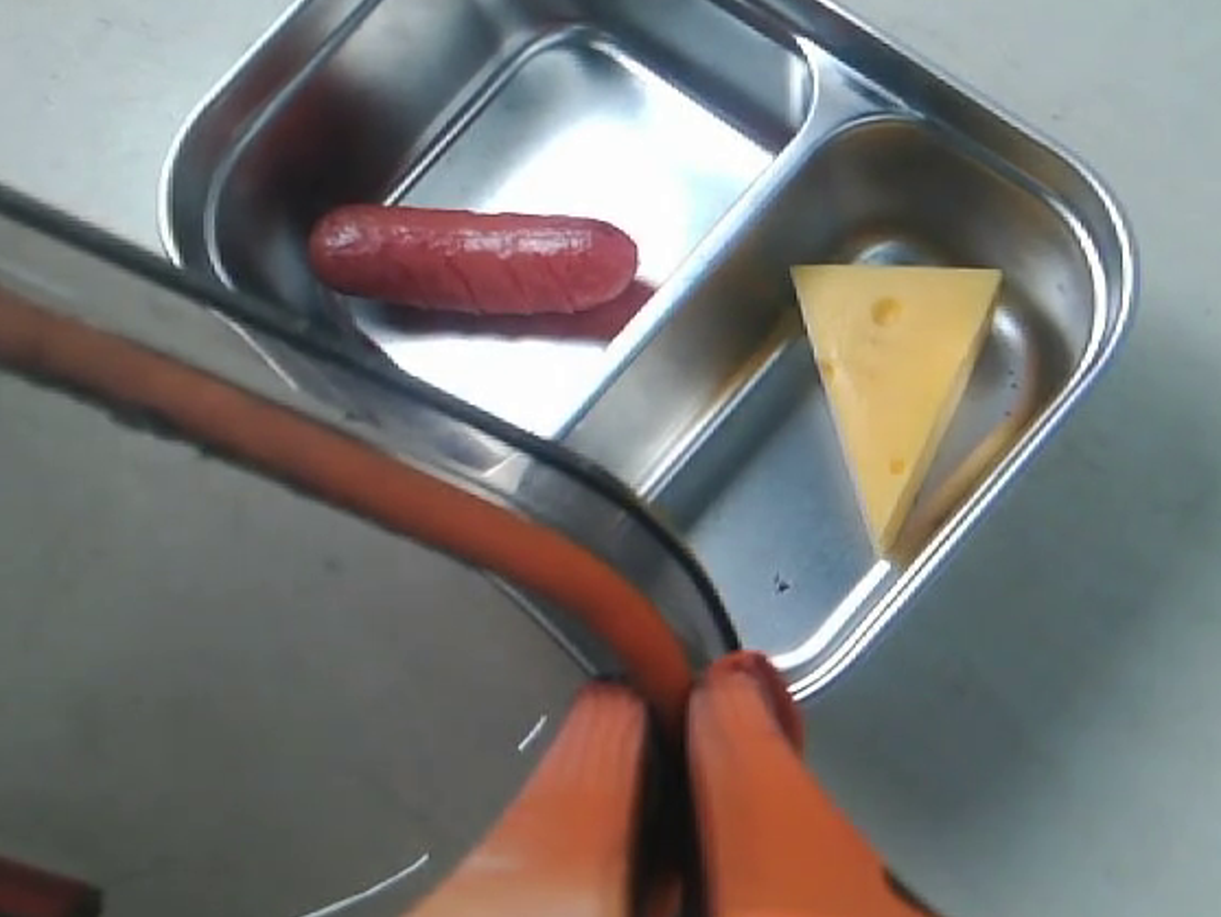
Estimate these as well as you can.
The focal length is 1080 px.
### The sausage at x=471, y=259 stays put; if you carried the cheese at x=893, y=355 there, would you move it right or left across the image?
Left

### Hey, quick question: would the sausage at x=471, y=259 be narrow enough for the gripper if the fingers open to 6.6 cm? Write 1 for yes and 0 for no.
1

